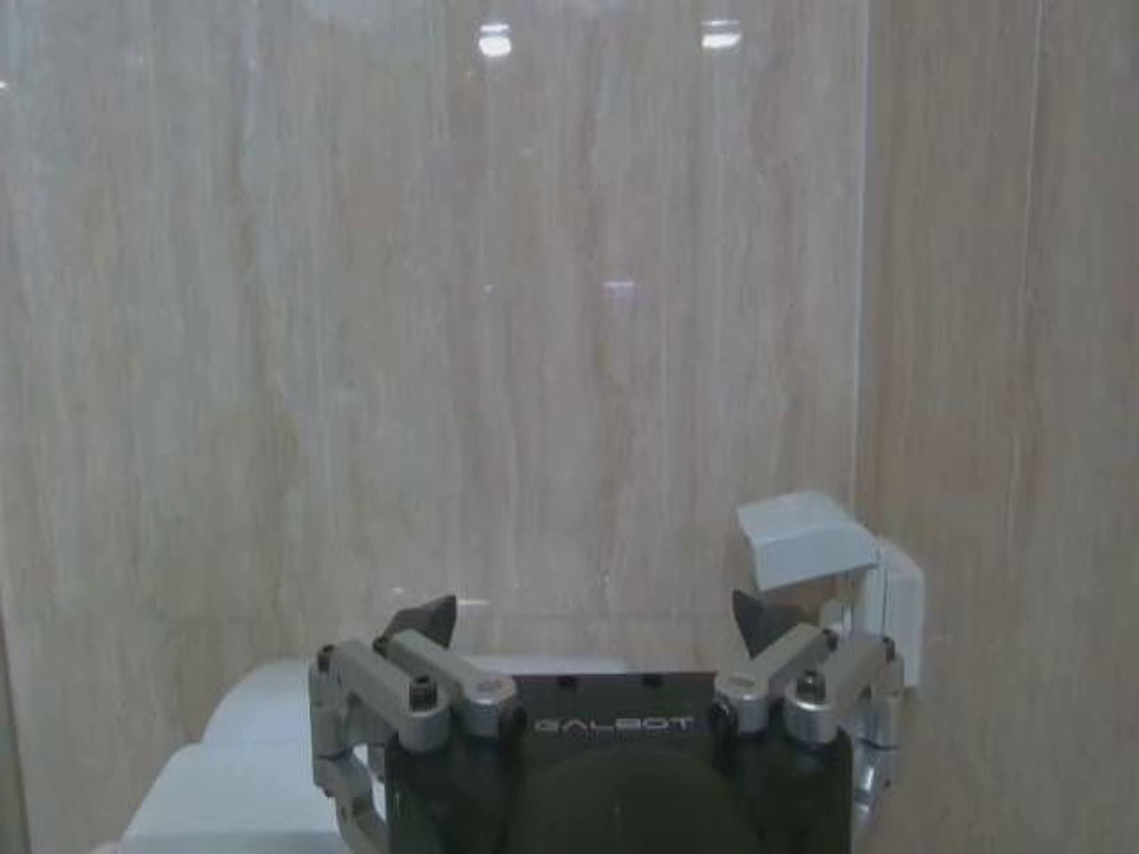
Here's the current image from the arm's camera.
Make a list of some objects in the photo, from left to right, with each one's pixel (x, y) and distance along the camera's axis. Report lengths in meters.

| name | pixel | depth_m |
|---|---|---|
| white toilet | [248, 787] | 0.454 |
| white toilet paper holder | [794, 538] | 0.533 |

